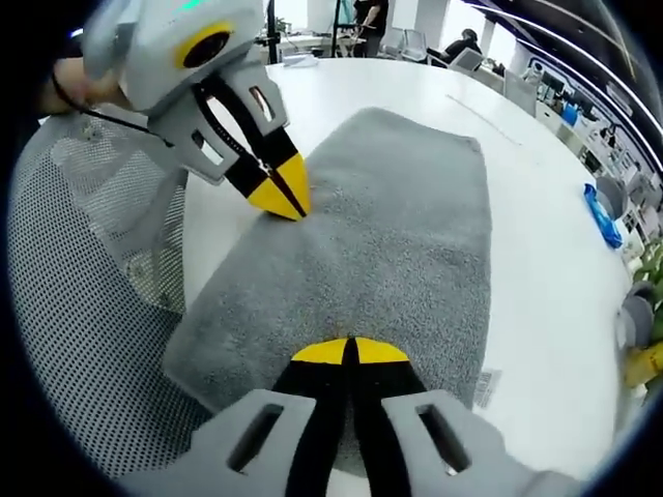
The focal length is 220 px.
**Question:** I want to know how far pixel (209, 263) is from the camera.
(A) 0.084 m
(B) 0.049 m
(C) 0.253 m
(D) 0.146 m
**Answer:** (D)

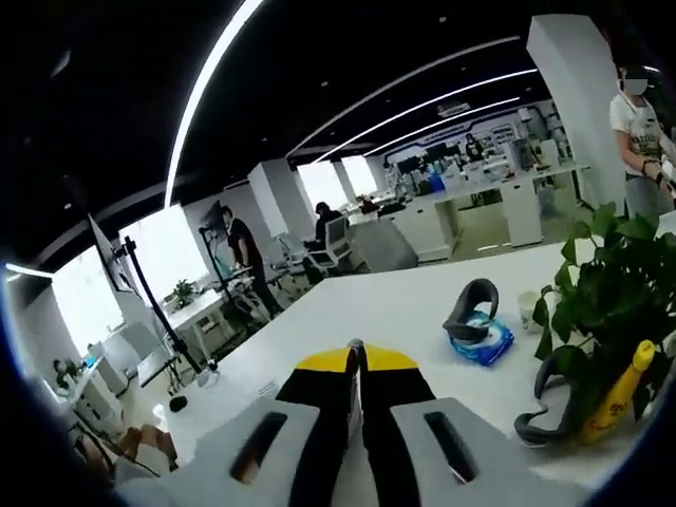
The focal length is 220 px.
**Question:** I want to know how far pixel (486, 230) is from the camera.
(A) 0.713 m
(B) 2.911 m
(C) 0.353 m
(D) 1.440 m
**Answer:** (B)

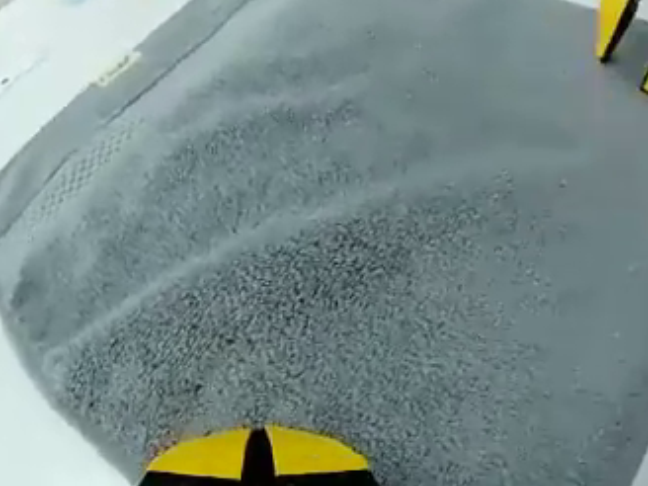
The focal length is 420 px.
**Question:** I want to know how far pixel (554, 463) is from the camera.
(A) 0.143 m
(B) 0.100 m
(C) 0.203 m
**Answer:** (B)

